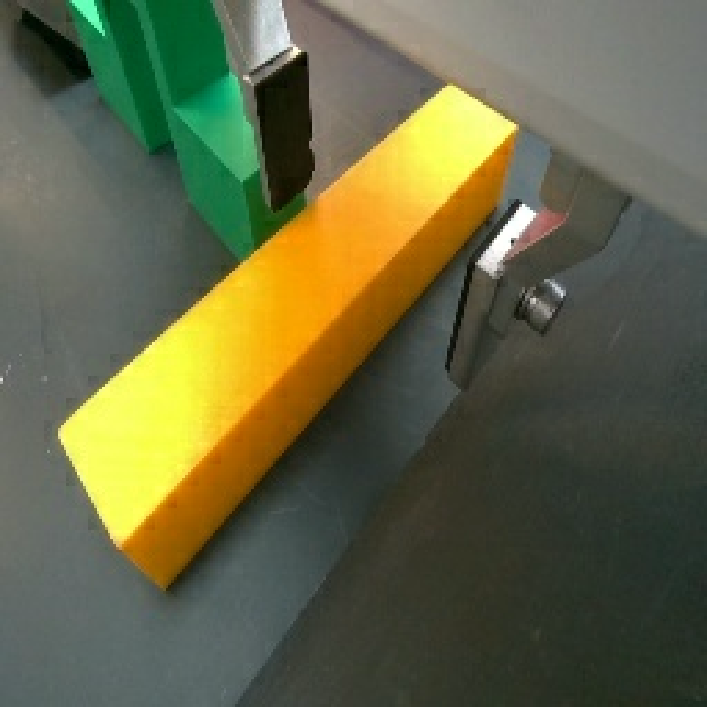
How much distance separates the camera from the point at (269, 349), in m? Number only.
0.139
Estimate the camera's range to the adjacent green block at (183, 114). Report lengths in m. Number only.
0.179
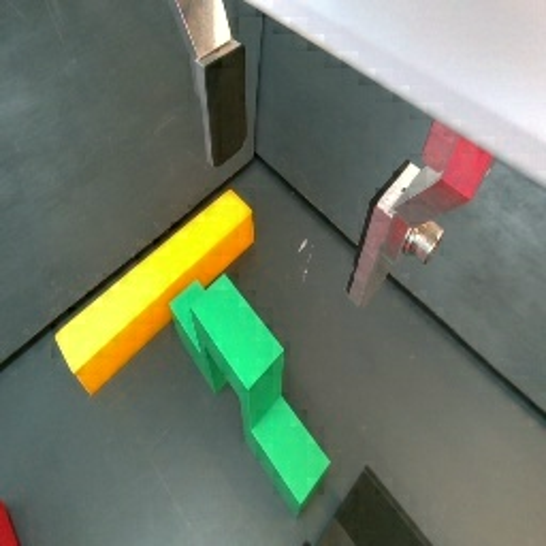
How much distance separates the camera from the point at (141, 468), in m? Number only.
0.271
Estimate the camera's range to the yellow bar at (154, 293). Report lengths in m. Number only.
0.304
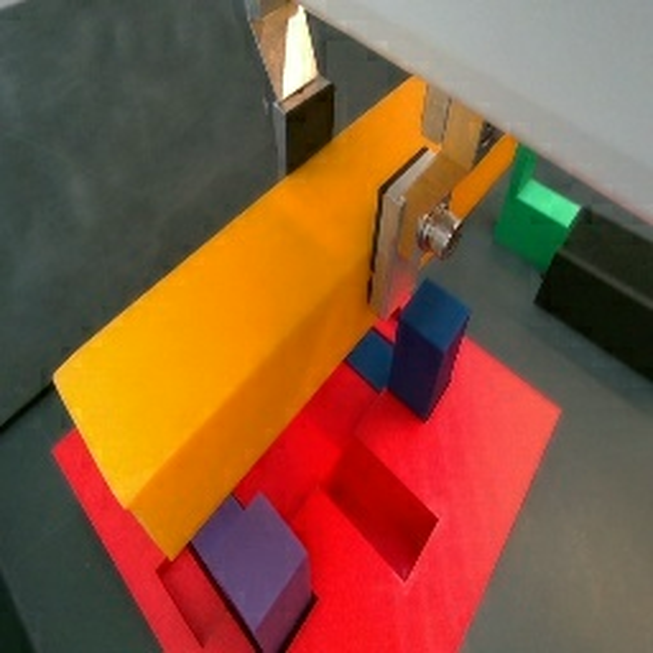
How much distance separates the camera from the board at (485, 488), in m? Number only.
0.230
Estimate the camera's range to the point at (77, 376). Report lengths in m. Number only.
0.099
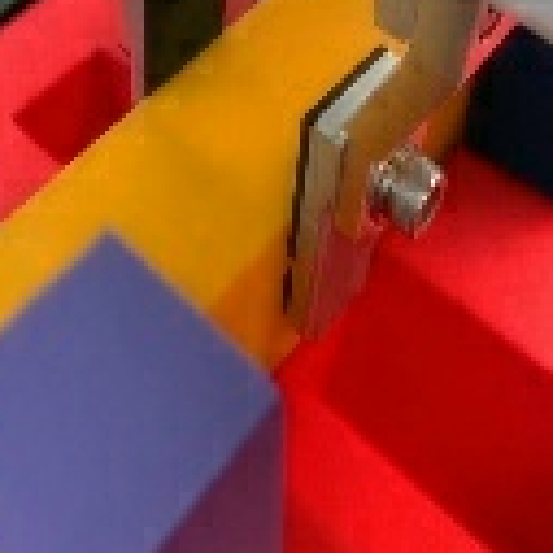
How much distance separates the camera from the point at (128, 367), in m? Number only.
0.073
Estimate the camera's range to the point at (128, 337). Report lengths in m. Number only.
0.076
